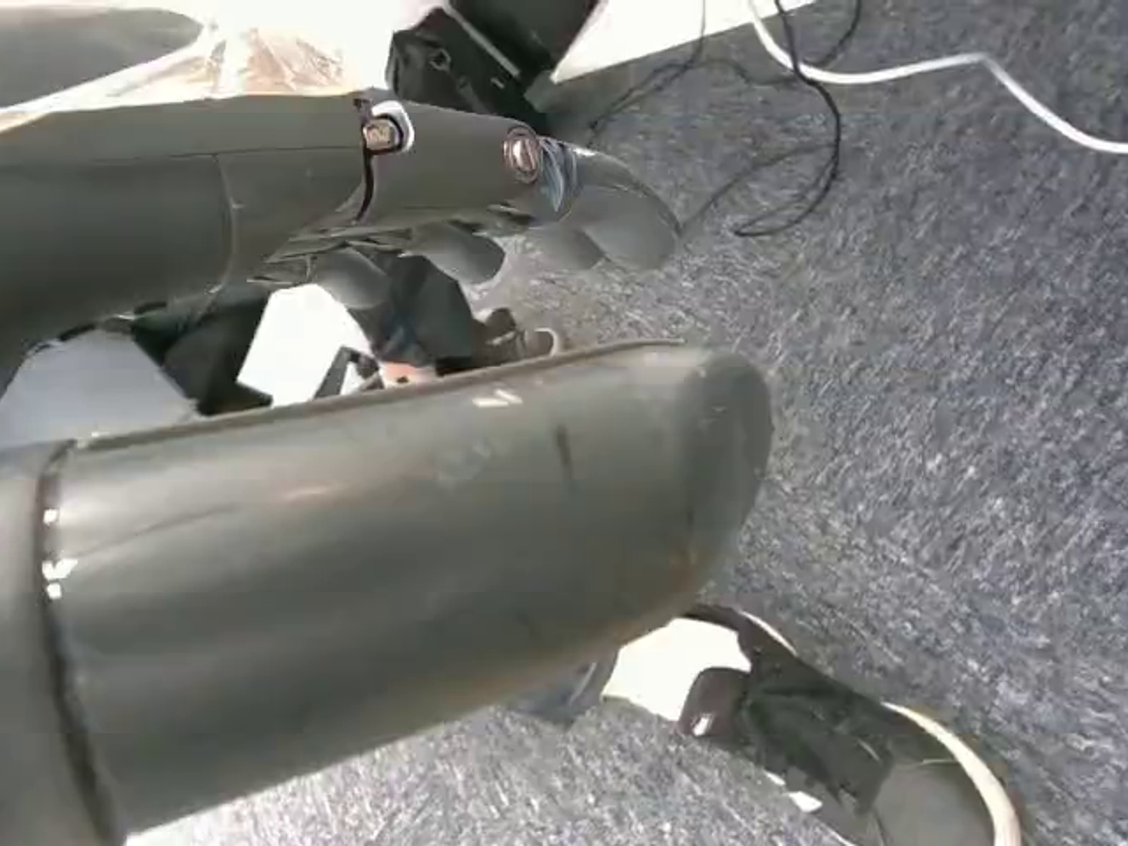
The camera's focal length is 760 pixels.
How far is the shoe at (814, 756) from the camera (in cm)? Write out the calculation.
Actual size ≈ 8.4 cm
Edges: (792, 796), (852, 691)
Size in pixels = sqrt((852 - 792)^2 + (796 - 691)^2) = 121 px
Distance = focal length * actual size / size in pixels = 760 * 8.4 / 121 = 52.8 cm
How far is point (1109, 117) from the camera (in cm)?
59.5
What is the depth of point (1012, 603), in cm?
51.5
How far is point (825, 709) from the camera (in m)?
0.503
